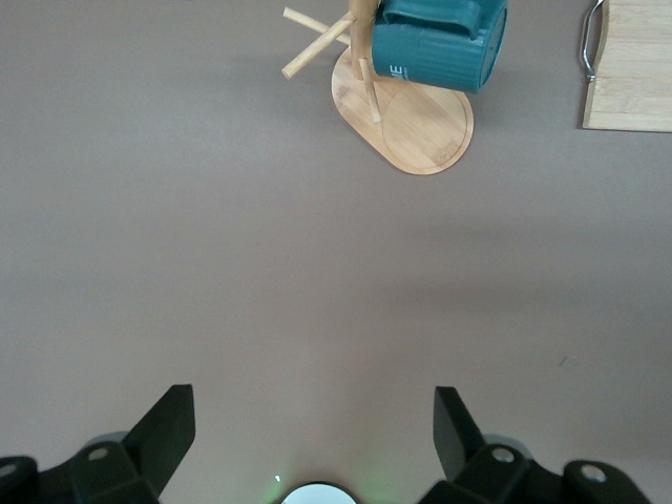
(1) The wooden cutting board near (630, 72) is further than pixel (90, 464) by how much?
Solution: About 44.7 centimetres.
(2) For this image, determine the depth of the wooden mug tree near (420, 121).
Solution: About 57.4 centimetres.
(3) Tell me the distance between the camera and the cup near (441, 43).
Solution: About 32.7 centimetres.
